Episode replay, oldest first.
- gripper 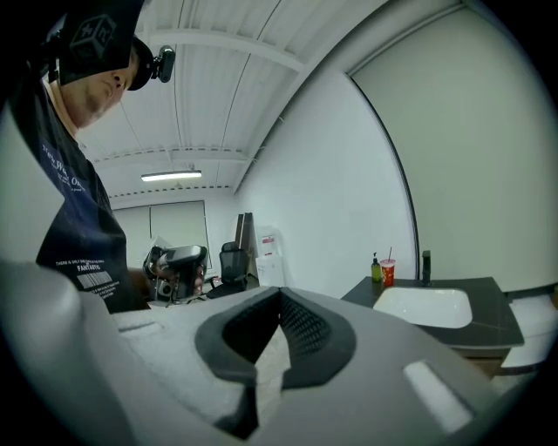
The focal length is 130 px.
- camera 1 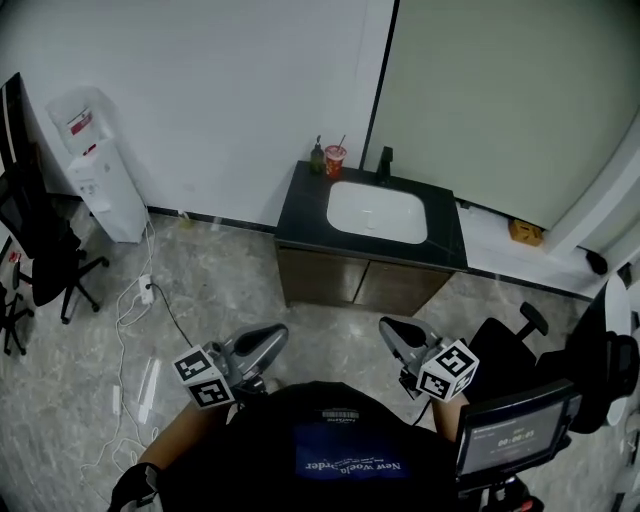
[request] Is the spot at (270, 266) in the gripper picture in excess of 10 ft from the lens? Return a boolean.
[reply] False
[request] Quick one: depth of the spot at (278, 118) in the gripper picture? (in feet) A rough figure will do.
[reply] 5 ft.
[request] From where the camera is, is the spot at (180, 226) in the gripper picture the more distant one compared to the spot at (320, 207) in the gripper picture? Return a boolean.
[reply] True
